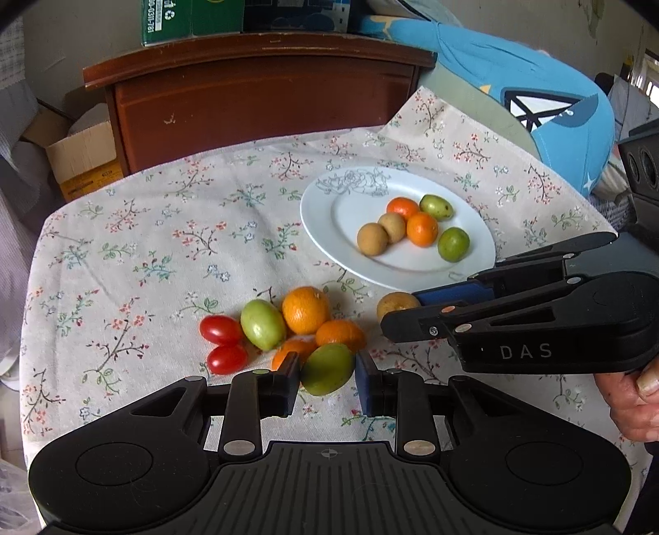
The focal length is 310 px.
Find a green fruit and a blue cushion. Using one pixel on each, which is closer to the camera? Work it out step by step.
Green fruit: at (327, 368), depth ~ 14.7 cm
Blue cushion: at (535, 90), depth ~ 26.7 cm
Depths: 14.7 < 26.7
Closer to the camera: green fruit
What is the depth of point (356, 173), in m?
0.35
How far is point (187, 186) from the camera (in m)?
0.32
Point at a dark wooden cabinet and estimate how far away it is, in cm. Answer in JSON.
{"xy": [263, 110], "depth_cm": 35.1}
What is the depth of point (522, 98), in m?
0.29
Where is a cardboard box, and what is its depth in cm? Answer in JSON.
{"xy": [82, 161], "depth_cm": 34.0}
